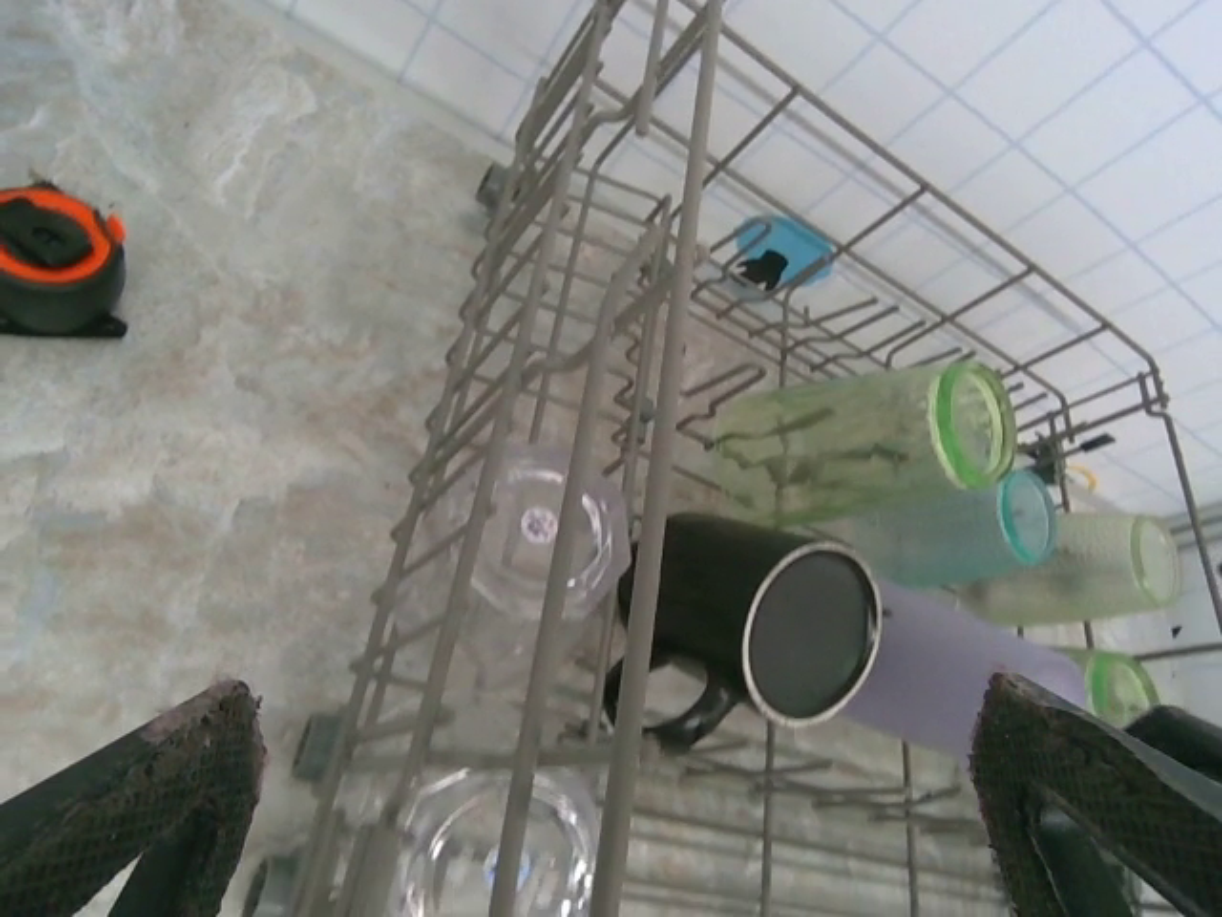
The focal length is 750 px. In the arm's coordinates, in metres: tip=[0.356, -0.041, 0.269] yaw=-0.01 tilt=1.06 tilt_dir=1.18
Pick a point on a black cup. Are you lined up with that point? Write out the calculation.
Black cup: at (766, 610)
Spot straight below the gripper: (257, 799)
Gap right in the picture ≈ 0.157 m
Gap up in the picture ≈ 0.069 m
Picture right, in the arm's axes = (cos(yaw), sin(yaw)) = (cos(-0.01), sin(-0.01)) = (1.000, -0.010)
Picture up, in the arm's axes = (-sin(yaw), cos(yaw)) = (0.010, 1.000)
Move = gap right · picture right + gap up · picture up = 0.157 · (1.000, -0.010) + 0.069 · (0.010, 1.000) = (0.158, 0.067) m
New position = tip + move = (0.356, -0.041) + (0.158, 0.067) = (0.514, 0.026) m
Length of the move = √(0.158² + 0.067²) = 0.172 m
Lined up (within 0.02 m)? 0.172 ≥ 0.02, so no
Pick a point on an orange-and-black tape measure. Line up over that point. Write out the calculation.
Orange-and-black tape measure: at (62, 249)
Spot straight below the gripper: (257, 799)
Gap right in the picture ≈ -0.119 m
Gap up in the picture ≈ 0.199 m
Picture right, in the arm's axes = (cos(yaw), sin(yaw)) = (cos(-0.01), sin(-0.01)) = (1.000, -0.010)
Picture up, in the arm's axes = (-sin(yaw), cos(yaw)) = (0.010, 1.000)
Move = gap right · picture right + gap up · picture up = -0.119 · (1.000, -0.010) + 0.199 · (0.010, 1.000) = (-0.117, 0.200) m
New position = tip + move = (0.356, -0.041) + (-0.117, 0.200) = (0.239, 0.159) m
Length of the move = √((-0.117)² + 0.200²) = 0.232 m
Already lined up (within 0.02 m)? 0.232 ≥ 0.02, so no
